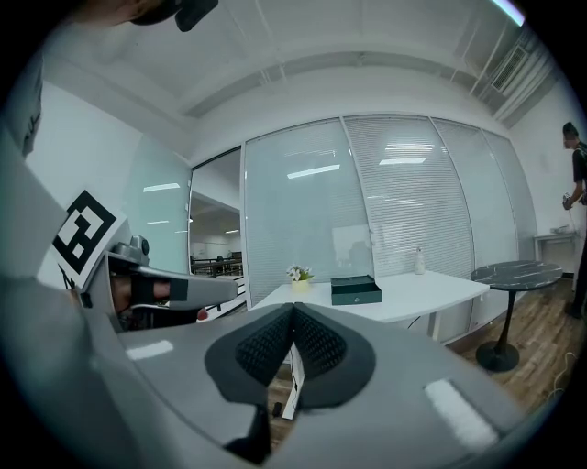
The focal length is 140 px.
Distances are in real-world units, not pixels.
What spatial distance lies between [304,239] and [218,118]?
2356 mm

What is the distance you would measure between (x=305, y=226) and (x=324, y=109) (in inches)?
55.22

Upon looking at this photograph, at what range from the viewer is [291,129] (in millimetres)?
1324

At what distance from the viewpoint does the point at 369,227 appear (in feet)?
3.389

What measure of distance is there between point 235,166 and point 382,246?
2.087 m

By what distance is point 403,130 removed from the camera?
102.3 centimetres

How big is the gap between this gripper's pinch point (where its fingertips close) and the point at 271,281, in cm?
117.5

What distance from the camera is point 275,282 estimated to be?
46.85 inches

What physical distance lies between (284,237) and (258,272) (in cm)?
41.2

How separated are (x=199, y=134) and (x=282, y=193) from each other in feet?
6.551

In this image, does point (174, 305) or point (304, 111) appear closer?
point (174, 305)

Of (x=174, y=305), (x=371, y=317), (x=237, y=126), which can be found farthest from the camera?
(x=237, y=126)

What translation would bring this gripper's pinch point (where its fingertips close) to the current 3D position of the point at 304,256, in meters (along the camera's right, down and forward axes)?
(0.093, 0.141, 1.046)

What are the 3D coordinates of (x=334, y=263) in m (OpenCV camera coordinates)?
(0.328, 0.239, 1.086)

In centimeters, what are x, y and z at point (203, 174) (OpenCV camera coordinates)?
(-144.5, -95.1, 188.5)

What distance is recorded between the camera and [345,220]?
1097 mm

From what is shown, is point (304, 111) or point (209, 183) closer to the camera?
point (304, 111)

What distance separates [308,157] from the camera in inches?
48.63

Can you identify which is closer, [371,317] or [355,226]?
[371,317]

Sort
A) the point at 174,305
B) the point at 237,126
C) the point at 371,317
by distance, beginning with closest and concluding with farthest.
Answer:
the point at 174,305
the point at 371,317
the point at 237,126

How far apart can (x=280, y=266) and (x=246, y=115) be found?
202.5 centimetres

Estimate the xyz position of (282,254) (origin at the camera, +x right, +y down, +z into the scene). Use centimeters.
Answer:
(-9.5, 17.7, 120.0)

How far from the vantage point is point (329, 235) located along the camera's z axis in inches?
43.99

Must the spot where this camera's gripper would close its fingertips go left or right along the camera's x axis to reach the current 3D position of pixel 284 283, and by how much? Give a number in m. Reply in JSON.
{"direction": "left", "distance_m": 0.072}

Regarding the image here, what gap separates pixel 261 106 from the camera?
1.478 m

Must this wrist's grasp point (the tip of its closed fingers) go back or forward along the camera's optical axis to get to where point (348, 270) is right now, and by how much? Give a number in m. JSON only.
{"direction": "forward", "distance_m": 0.946}

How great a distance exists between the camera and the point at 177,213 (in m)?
1.406
